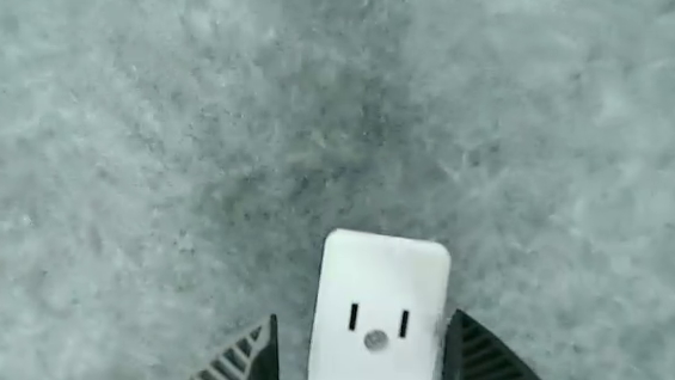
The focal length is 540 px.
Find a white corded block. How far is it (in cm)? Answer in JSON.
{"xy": [375, 341], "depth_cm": 12.5}
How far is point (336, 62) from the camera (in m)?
0.12
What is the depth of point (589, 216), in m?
0.13
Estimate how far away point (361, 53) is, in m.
0.12
